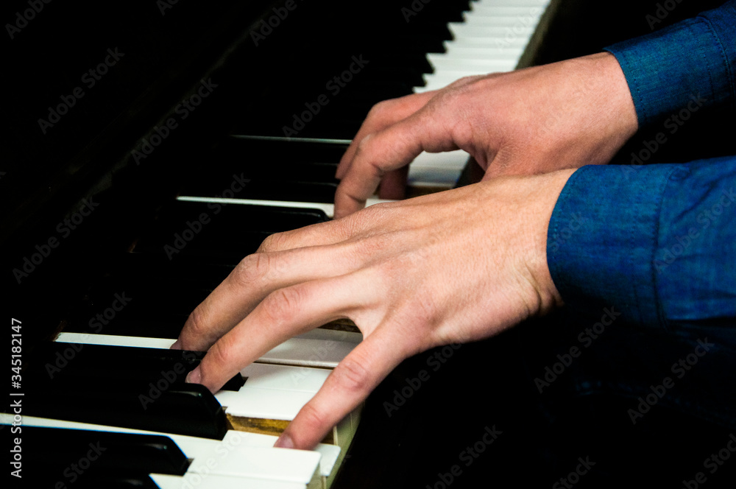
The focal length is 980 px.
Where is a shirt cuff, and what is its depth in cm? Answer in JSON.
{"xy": [609, 238], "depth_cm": 43.5}
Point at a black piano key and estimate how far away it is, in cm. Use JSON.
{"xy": [118, 365], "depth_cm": 44.2}
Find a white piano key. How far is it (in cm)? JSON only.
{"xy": [279, 353], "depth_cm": 46.1}
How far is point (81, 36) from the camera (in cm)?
49.8
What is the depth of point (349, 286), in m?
0.443
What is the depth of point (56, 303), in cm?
47.9
